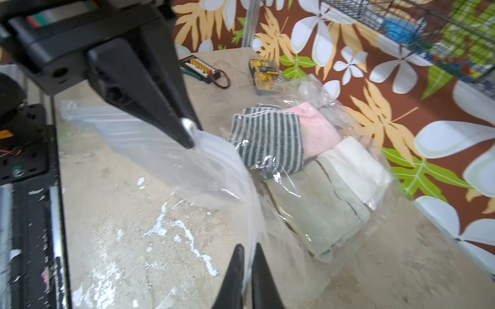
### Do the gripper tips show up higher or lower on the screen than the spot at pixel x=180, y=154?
lower

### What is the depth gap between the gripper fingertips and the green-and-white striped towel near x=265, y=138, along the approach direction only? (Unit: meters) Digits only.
0.342

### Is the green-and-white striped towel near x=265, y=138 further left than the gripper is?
no

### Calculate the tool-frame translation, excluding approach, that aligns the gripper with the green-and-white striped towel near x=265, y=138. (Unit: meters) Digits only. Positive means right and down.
[0.045, 0.074]

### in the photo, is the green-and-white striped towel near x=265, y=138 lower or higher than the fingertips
higher

